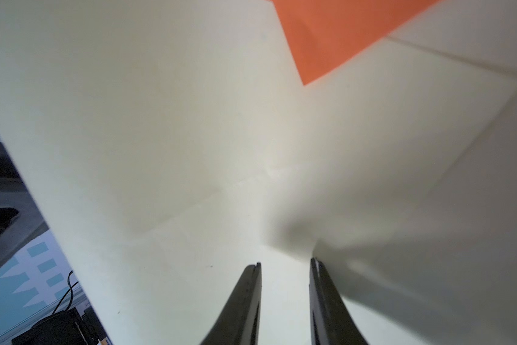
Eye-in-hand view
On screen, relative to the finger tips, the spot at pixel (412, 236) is higher.
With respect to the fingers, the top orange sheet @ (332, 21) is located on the right.
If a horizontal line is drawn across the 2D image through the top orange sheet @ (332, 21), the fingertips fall below it.
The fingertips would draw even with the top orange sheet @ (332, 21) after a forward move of 0.4 inches.
